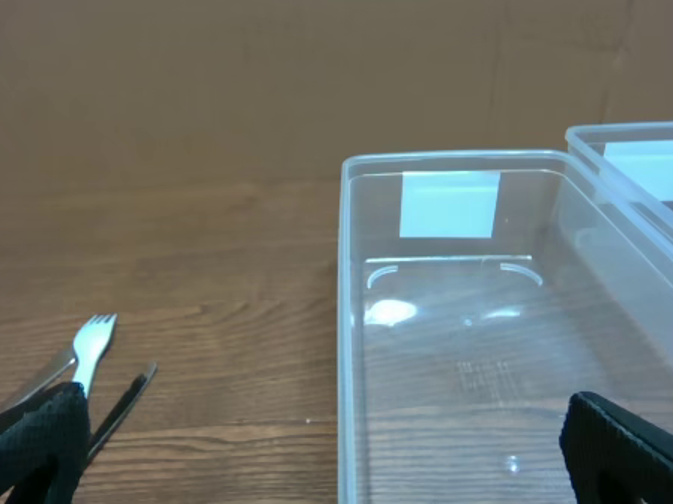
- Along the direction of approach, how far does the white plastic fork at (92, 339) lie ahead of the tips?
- around 21.7 centimeters
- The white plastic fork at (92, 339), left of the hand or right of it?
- left
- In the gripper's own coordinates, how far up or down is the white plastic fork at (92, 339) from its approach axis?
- down 15.5 centimeters
